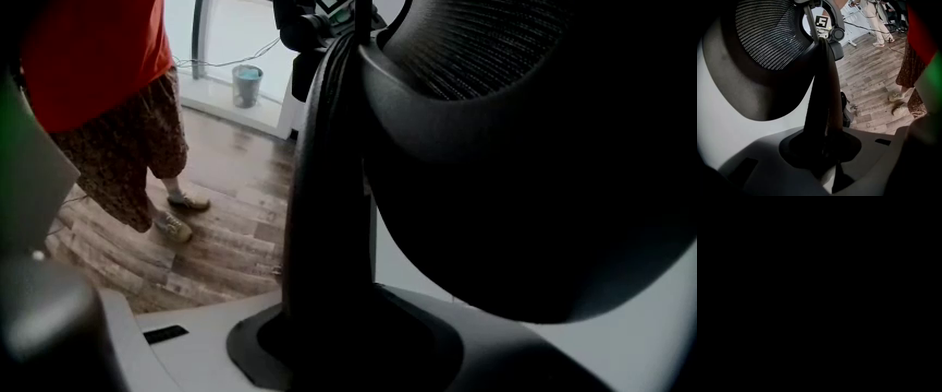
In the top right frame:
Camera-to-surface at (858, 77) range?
38.1 inches
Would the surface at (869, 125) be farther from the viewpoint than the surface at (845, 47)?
nope
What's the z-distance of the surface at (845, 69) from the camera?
49.7 inches
